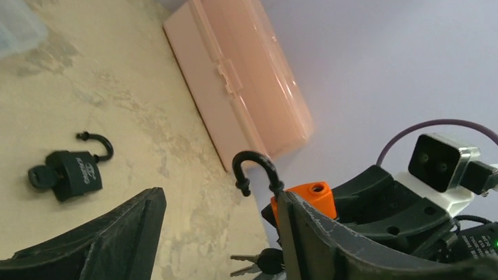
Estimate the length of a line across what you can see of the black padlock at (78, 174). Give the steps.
Real size ≈ 5.6 cm
Edge pixels: (61, 150), (90, 191)
Size in pixels = √((90 - 61)² + (191 - 150)²) = 50 px
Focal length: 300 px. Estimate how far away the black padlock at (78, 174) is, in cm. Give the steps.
Depth = focal length · real size / size in pixels = 300 · 5.6 / 50 = 33.6 cm
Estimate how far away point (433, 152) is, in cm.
24.9
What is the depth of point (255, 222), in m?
0.76
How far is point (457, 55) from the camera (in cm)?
67.1
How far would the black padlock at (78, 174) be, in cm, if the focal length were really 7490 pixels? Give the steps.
Depth = focal length · real size / size in pixels = 7490 · 5.6 / 50 = 838.9 cm
